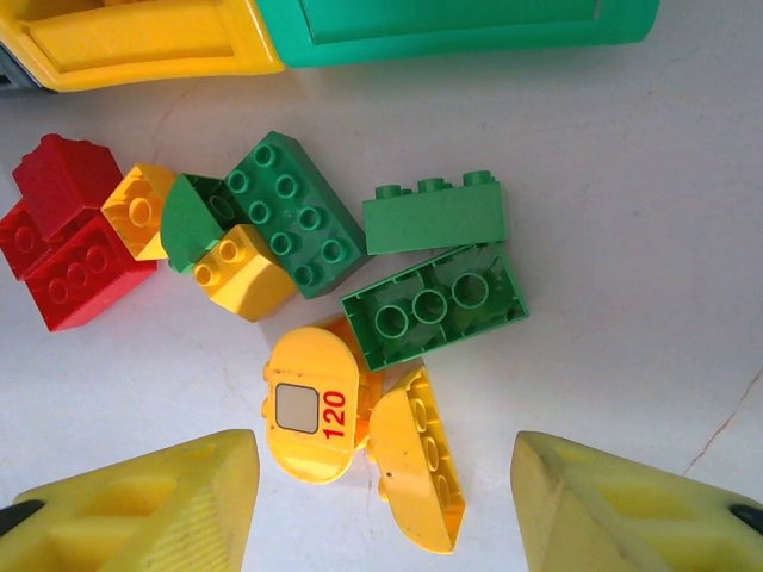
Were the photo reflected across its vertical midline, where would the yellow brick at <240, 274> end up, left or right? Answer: Right
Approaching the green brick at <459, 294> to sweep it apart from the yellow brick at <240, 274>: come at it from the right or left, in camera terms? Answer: Left
